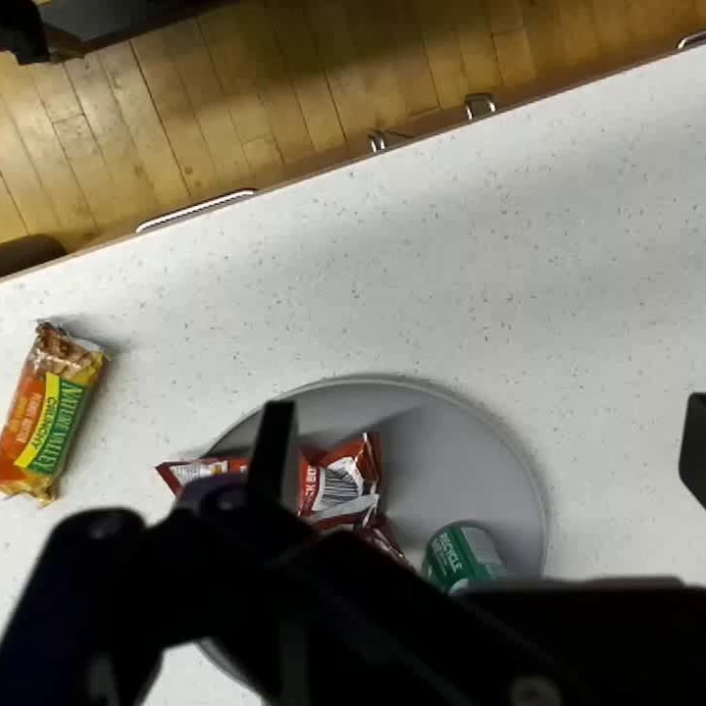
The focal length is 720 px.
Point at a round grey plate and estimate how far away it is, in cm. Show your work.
Location: (456, 472)
Edge pixels: (384, 508), (483, 419)
Size in pixels = sqrt((483 - 384)^2 + (508 - 419)^2) = 133 px
Actual size: about 9.3 cm
Distance from the camera = focal length * actual size / size in pixels = 720 * 9.3 / 133 = 50.3 cm
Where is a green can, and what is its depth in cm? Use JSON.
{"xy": [461, 552], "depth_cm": 48.4}
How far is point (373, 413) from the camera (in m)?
0.47
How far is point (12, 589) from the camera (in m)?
0.50
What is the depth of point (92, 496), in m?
0.48
